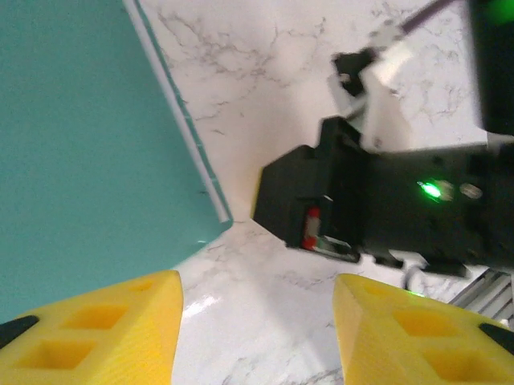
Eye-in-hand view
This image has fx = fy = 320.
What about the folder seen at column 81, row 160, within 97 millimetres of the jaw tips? no
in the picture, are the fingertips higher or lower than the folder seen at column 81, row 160 lower
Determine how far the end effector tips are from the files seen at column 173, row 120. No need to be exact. around 0.15 metres
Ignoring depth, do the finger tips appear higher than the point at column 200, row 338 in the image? yes
